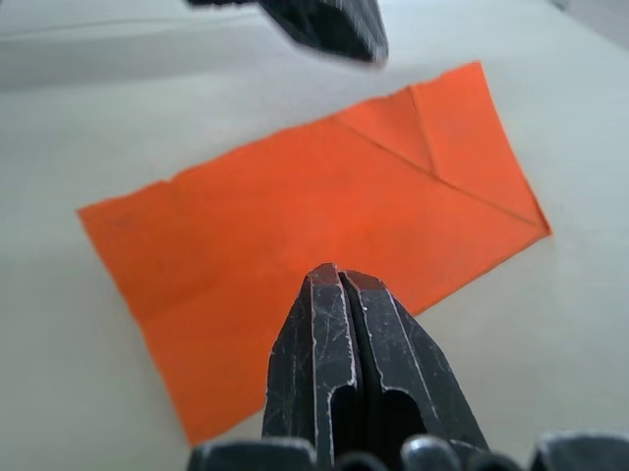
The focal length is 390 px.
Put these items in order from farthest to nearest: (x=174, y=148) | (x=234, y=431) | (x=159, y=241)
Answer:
(x=174, y=148), (x=159, y=241), (x=234, y=431)

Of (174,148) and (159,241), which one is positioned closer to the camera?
(159,241)

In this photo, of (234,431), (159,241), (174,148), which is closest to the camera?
(234,431)

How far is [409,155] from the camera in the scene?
0.179m

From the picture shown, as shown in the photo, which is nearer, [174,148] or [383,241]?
[383,241]

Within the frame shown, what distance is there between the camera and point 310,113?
21.4 cm

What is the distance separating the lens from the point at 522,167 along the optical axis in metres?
0.187

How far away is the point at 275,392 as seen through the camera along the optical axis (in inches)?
2.36

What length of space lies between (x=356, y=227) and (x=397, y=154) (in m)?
0.050

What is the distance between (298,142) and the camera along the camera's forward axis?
18.2 centimetres

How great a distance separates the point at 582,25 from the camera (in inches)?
11.73

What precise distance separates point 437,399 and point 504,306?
9.3 cm

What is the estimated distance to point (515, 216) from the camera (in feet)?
0.518

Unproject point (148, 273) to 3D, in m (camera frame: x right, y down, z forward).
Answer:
(-0.058, 0.014, 0.134)

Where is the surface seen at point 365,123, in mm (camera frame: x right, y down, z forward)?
(25, -56, 194)

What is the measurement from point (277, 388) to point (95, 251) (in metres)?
0.116

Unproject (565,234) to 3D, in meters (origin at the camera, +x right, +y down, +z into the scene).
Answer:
(0.105, 0.000, 0.160)

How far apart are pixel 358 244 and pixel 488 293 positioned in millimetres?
50

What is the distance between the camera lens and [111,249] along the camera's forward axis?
5.61 inches

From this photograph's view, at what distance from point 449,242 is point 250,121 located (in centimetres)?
12.4

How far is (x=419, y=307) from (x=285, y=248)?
0.169ft

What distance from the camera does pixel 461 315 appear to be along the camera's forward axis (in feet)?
0.436

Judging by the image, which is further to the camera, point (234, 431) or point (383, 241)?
point (383, 241)
